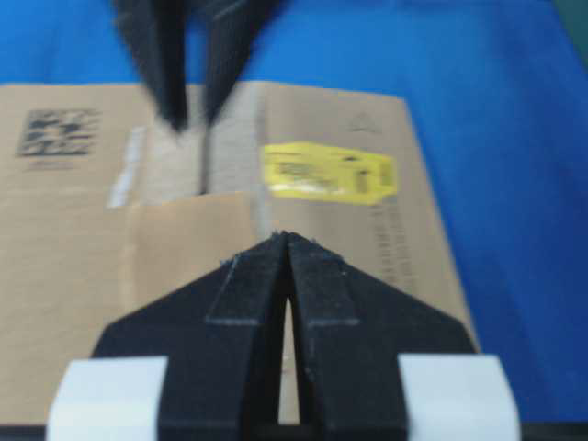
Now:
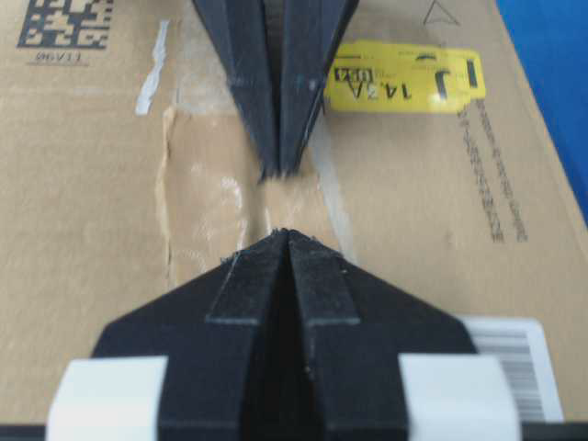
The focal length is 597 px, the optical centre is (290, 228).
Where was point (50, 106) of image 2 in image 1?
[41, 203]
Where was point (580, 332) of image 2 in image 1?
hidden
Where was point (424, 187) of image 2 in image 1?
hidden
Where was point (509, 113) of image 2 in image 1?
[417, 204]
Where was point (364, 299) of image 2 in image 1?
on the gripper
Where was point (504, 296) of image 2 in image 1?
hidden
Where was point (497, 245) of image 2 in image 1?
hidden
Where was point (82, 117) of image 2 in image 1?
[66, 211]
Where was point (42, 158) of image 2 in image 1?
[32, 246]
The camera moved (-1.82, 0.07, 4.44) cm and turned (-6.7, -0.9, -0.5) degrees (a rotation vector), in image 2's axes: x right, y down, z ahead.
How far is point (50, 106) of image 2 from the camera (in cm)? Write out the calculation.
Match in image 1: (41, 203)
Lens distortion: small
With the camera's turn undone = (41, 203) rotated by (6.7, 0.9, 0.5) degrees = (50, 131)
Parallax in y = 131 − 106 = 25 px
Pixels from centre = 131 − 228 = -97 px
Depth = (focal length × move down − pixels from centre × move ahead) ÷ parallax = (597 × 0.07 − (-97) × 4.44) ÷ 25 = (41.79 − (-430.68)) ÷ 25 = 472.47 ÷ 25 = 18.9 cm
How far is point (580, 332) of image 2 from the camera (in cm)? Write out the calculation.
Match in image 1: hidden, so can't triangulate
Estimated depth ≈ 17.2 cm
